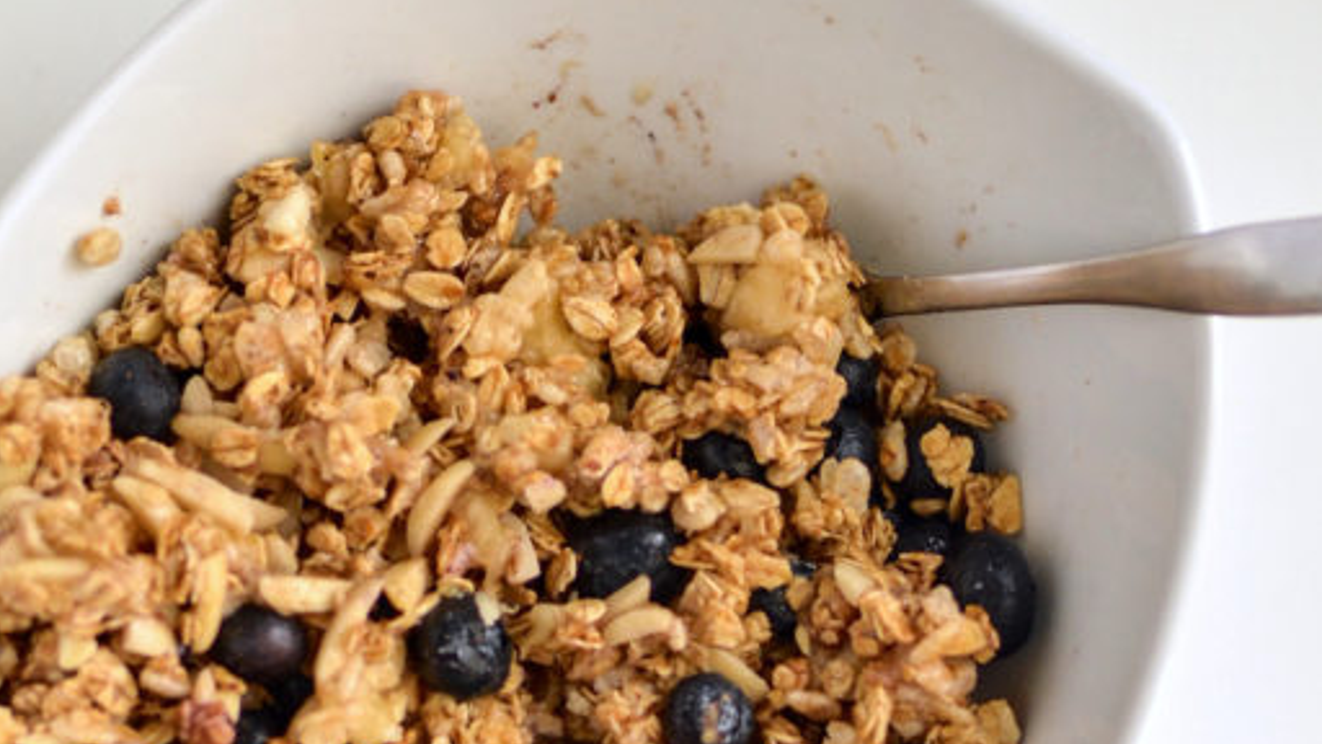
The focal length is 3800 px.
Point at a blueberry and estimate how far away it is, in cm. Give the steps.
Pixel: (995, 585)
Edge pixels: (966, 533), (1026, 639)
Size in the image = √((1026 − 966)² + (639 − 533)²) = 122 px
True size ≈ 1.8 cm
Distance from the camera = focal length × true size ÷ size in the image = 3800 × 1.8 ÷ 122 = 56.1 cm
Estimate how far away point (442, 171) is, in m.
0.576
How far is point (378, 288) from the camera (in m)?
0.563
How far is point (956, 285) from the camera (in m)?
0.571
